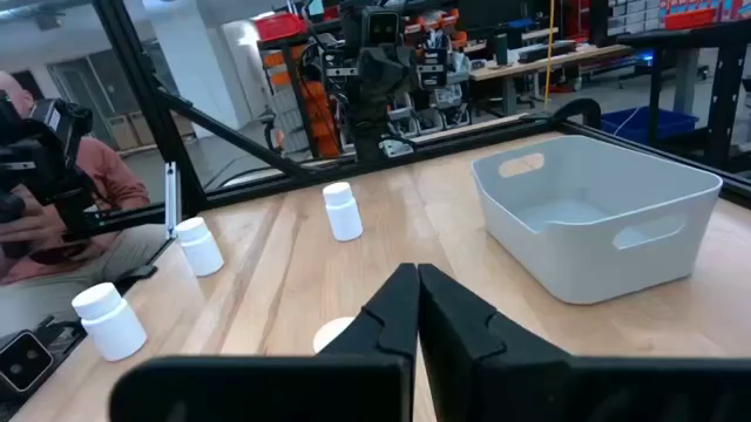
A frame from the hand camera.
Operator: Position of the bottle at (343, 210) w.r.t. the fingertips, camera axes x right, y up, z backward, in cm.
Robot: (-5.5, 2.1, -37.8)
